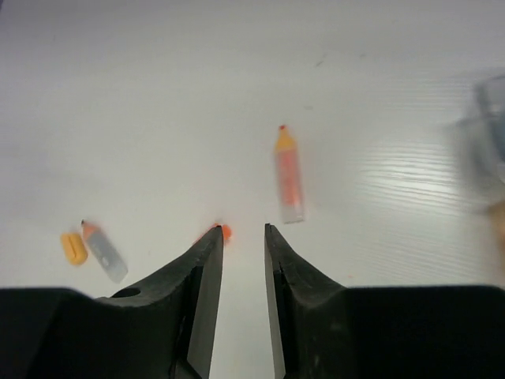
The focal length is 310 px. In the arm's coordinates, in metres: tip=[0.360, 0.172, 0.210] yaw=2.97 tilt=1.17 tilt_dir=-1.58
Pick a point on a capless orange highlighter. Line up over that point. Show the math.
Capless orange highlighter: pixel (286, 150)
Where the gripper would land: (317, 254)
Gap right in the image ≈ -0.021 m
Gap up in the image ≈ 0.107 m
Image right, in the arm's axes = (cos(yaw), sin(yaw)) = (cos(2.97), sin(2.97)) = (-0.985, 0.171)
Image up, in the arm's axes = (-sin(yaw), cos(yaw)) = (-0.171, -0.985)
Move = gap right × image right + gap up × image up = -0.021 × (-0.985, 0.171) + 0.107 × (-0.171, -0.985) = (0.002, -0.109) m
Target = tip + move = (0.360, 0.172) + (0.002, -0.109) = (0.362, 0.063) m
Distance to move = √(0.002² + (-0.109)²) = 0.109 m
Lined up before the move (within 0.02 m)? 0.109 ≥ 0.02, so no
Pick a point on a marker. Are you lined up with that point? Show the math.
Marker: pixel (102, 249)
Where the gripper would land: (317, 254)
Gap right in the image ≈ -0.277 m
Gap up in the image ≈ 0.017 m
Image right, in the arm's axes = (cos(yaw), sin(yaw)) = (cos(2.97), sin(2.97)) = (-0.985, 0.171)
Image up, in the arm's axes = (-sin(yaw), cos(yaw)) = (-0.171, -0.985)
Move = gap right × image right + gap up × image up = -0.277 × (-0.985, 0.171) + 0.017 × (-0.171, -0.985) = (0.270, -0.064) m
Target = tip + move = (0.360, 0.172) + (0.270, -0.064) = (0.630, 0.108) m
Distance to move = √(0.270² + (-0.064)²) = 0.277 m
Lined up (within 0.02 m)? 0.277 ≥ 0.02, so no
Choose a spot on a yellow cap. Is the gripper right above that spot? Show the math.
Yellow cap: pixel (76, 253)
Where the gripper would land: (317, 254)
Gap right in the image ≈ -0.312 m
Gap up in the image ≈ 0.012 m
Image right, in the arm's axes = (cos(yaw), sin(yaw)) = (cos(2.97), sin(2.97)) = (-0.985, 0.171)
Image up, in the arm's axes = (-sin(yaw), cos(yaw)) = (-0.171, -0.985)
Move = gap right × image right + gap up × image up = -0.312 × (-0.985, 0.171) + 0.012 × (-0.171, -0.985) = (0.305, -0.065) m
Target = tip + move = (0.360, 0.172) + (0.305, -0.065) = (0.665, 0.107) m
Distance to move = √(0.305² + (-0.065)²) = 0.312 m
Lined up (within 0.02 m)? 0.312 ≥ 0.02, so no
